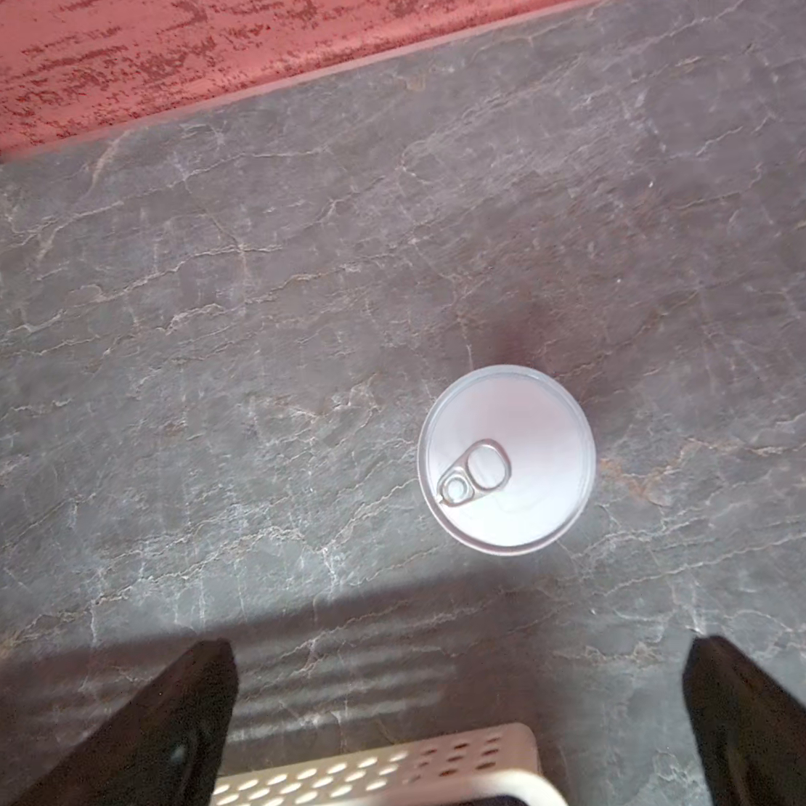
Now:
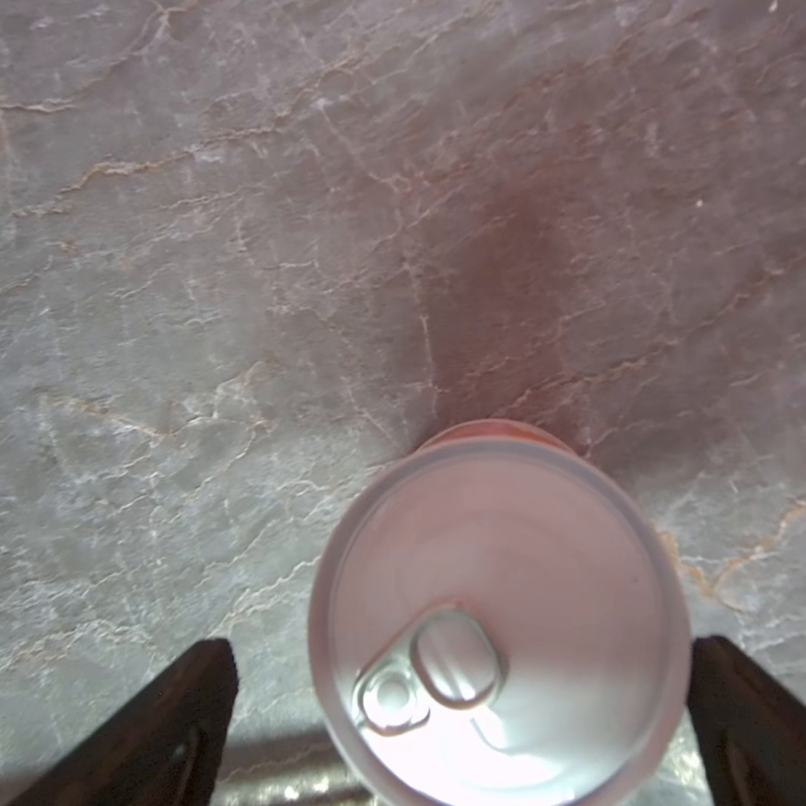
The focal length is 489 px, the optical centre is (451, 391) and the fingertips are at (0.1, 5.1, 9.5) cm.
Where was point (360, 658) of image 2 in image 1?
[440, 470]
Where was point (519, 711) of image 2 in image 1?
[518, 491]
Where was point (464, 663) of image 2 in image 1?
[490, 470]
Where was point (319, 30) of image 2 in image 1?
[413, 206]
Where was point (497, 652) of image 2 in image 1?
[506, 463]
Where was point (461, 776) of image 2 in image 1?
[490, 527]
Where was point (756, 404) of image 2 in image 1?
[660, 385]
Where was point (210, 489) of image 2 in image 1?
[344, 446]
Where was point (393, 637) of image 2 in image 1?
[456, 460]
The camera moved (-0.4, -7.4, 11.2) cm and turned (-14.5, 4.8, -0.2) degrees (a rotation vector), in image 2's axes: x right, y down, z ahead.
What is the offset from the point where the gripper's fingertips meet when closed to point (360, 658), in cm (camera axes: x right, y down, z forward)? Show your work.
In image 1: (440, 470)
Lens distortion: small
With the camera's turn undone = (440, 470) rotated by (14.5, -4.8, 0.2) degrees = (399, 345)
Disparity in y = 345 − 658 = -313 px
Pixels from centre = 345 − 391 = -46 px
Depth = (focal length × move down − pixels from centre × move ahead) / disparity = (489 × (-7.4) − (-46) × 11.2) / (-313) = (-3618.6 − (-515.2)) / (-313) = -3103.4 / (-313) = 9.9 cm
Right of the camera ≈ -1.8 cm
Down from the camera ≈ 5.1 cm
Offset = (right, down, depth) − fingertips = (-1.8, 5.1, 9.9) − (0.1, 5.1, 9.5) = (-1.9, 0.0, 0.4) cm
Between the fingers? yes
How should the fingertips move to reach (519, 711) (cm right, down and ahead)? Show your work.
In image 1: (518, 491)
Lens distortion: small
With the camera's turn undone = (518, 491) rotated by (14.5, -4.8, 0.2) degrees = (475, 366)
Disparity in y = 366 − 711 = -345 px
Pixels from centre = 366 − 391 = -25 px
Depth = (focal length × move down − pixels from centre × move ahead) / disparity = (489 × (-7.4) − (-25) × 11.2) / (-345) = (-3618.6 − (-280)) / (-345) = -3338.6 / (-345) = 9.7 cm
Right of the camera ≈ 1.3 cm
Down from the camera ≈ 5.9 cm
Offset = (right, down, depth) − fingertips = (1.3, 5.9, 9.7) − (0.1, 5.1, 9.5) = (1.2, 0.8, 0.2) cm
Between the fingers? yes
